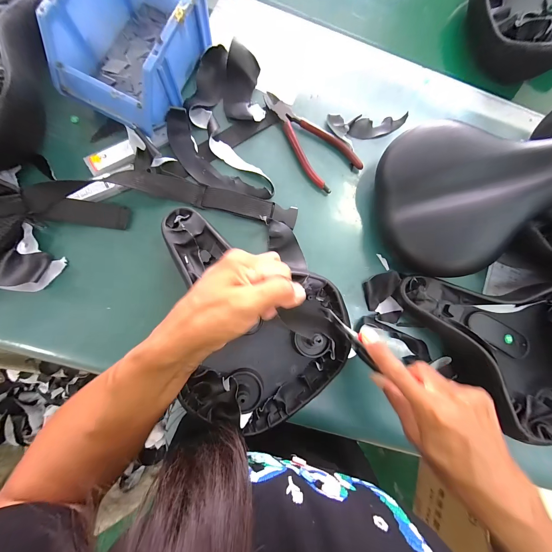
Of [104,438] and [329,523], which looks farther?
[104,438]

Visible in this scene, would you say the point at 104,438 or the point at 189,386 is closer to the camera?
the point at 104,438

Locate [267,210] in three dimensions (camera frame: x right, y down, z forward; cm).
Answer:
(-1.0, -8.4, 31.8)

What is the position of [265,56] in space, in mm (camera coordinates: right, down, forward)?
(-14, -305, 345)

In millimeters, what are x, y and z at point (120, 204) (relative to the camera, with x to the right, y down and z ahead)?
(-191, -87, 305)

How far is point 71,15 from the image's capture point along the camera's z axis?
0.262 m

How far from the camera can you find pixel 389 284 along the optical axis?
1.086ft

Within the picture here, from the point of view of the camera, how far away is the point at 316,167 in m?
0.344

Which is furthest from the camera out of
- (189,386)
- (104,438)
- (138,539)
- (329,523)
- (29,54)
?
(29,54)

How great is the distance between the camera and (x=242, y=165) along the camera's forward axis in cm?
32.6

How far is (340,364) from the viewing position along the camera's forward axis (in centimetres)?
27.0

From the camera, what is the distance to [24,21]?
0.264 m

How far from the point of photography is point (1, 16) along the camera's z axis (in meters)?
0.245

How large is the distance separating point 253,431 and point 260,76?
0.440m

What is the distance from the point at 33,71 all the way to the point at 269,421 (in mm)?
458

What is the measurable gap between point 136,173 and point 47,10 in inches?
6.31

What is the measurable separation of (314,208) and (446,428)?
0.880 feet

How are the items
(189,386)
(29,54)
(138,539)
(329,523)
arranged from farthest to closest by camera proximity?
(29,54)
(189,386)
(329,523)
(138,539)

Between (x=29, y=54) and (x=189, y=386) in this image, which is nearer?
(x=189, y=386)

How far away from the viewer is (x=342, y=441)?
1.120 ft

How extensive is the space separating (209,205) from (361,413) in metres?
0.329

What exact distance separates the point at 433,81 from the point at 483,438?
18.23 inches

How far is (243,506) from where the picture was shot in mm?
144
